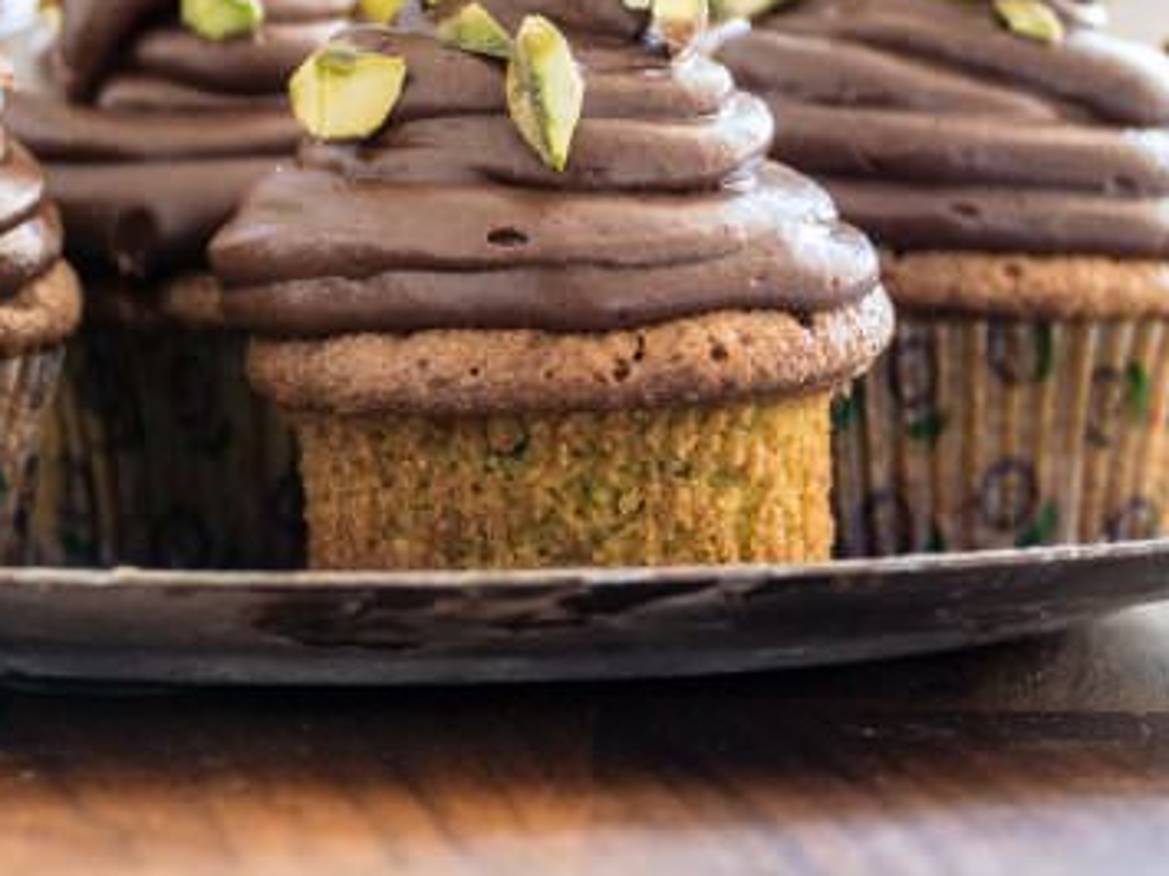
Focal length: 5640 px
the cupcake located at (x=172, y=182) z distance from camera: 62 centimeters
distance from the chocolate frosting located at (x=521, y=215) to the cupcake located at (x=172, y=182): 7 centimeters
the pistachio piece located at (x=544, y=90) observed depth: 56 centimeters
